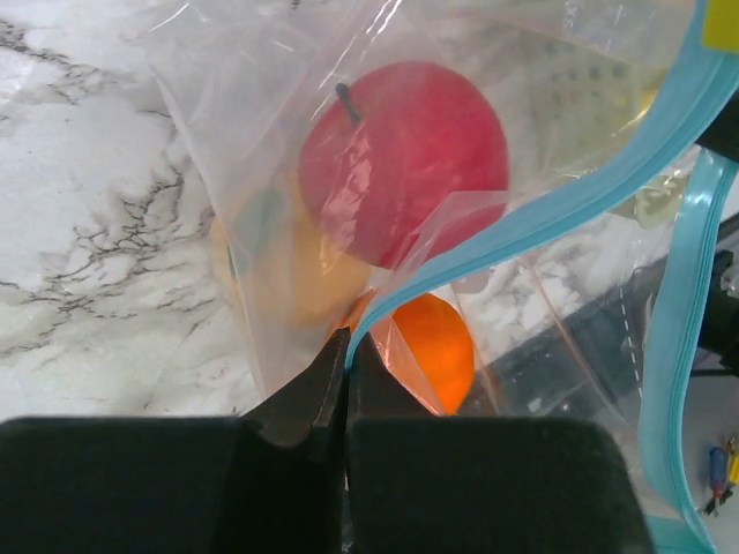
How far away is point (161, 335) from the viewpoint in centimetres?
24.8

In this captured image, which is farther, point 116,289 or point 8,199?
point 116,289

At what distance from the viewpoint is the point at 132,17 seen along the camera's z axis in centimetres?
19.7

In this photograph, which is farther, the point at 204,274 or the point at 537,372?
the point at 537,372

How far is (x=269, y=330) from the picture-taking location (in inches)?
10.95

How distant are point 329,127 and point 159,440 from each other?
23.5 centimetres

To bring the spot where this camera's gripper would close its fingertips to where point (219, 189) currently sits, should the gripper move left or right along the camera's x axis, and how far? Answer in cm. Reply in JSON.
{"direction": "left", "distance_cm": 7.4}

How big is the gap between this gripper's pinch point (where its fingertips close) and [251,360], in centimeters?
15.0

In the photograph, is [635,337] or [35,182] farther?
[635,337]

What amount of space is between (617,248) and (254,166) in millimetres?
351

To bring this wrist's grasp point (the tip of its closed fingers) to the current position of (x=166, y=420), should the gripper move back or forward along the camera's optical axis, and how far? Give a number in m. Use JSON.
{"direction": "back", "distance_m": 0.116}

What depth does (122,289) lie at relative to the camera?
0.757 feet

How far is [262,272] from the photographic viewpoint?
261 millimetres

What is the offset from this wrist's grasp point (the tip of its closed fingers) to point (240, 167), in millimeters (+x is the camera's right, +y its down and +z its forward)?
(-63, -80, 90)

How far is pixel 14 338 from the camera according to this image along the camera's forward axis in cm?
21.5

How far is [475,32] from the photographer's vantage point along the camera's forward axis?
28.4cm

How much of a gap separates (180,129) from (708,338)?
0.523 meters

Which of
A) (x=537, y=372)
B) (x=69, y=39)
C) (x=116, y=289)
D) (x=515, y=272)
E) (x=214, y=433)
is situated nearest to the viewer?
(x=214, y=433)

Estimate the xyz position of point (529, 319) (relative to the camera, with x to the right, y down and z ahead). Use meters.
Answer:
(0.138, 0.032, 0.398)

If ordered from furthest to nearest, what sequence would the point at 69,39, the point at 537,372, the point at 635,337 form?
the point at 635,337 > the point at 537,372 > the point at 69,39

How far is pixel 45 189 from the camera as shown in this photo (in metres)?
0.202

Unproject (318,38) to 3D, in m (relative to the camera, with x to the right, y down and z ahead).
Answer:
(-0.029, -0.128, 0.237)

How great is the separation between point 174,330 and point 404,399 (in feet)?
0.659

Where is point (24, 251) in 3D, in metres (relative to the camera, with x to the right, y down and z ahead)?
(-0.160, -0.014, 0.205)

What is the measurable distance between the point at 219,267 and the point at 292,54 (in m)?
0.119

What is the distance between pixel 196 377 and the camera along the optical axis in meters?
0.266

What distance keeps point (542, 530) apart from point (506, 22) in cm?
33.3
